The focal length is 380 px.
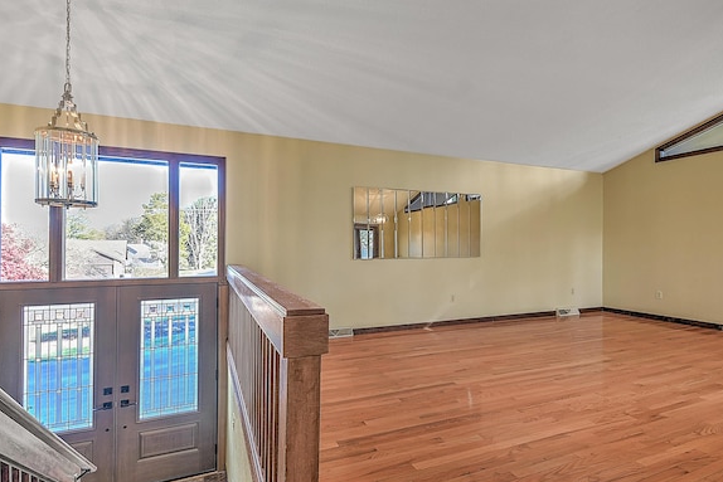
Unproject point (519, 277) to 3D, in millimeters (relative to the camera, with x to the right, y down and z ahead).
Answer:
(2553, 595, 6076)

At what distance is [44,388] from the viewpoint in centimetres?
364

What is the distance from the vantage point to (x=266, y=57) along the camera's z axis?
3129mm

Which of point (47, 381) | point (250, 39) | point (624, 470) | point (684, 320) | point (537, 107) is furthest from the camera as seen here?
point (684, 320)

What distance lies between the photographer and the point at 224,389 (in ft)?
13.8

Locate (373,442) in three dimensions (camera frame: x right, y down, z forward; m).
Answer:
(0.07, 1.20, 2.21)

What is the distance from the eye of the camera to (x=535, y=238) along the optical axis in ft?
20.4

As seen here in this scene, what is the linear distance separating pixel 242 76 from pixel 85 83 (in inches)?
53.3

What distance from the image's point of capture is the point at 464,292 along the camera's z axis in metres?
5.64

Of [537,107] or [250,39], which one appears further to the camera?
[537,107]

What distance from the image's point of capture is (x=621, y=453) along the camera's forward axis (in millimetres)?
2071

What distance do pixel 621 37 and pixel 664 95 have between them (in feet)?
5.59

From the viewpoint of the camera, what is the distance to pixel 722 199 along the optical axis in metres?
5.34

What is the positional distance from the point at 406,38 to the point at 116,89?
8.61 ft

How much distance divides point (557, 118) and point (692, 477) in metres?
4.06

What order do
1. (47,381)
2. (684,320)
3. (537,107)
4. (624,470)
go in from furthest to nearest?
1. (684,320)
2. (537,107)
3. (47,381)
4. (624,470)

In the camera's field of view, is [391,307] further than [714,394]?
Yes

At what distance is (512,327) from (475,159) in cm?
255

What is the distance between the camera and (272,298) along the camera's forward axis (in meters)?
1.42

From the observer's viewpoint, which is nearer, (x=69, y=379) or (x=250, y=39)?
(x=250, y=39)

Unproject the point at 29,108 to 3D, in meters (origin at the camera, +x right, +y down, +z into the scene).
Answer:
(-3.17, -1.26, 3.60)

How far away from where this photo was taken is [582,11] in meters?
3.03

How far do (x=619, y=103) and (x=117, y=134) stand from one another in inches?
225
